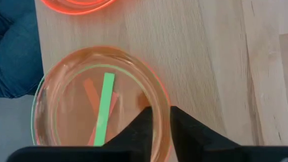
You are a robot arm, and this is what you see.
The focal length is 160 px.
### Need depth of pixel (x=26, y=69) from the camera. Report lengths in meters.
0.448 m.

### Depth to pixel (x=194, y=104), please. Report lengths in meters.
0.146 m.

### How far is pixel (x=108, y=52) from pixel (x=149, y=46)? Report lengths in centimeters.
4.3 cm.

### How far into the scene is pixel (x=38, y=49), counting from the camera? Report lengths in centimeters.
43.1 cm.

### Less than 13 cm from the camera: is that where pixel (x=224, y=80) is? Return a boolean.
False

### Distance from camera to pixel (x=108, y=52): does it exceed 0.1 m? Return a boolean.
True

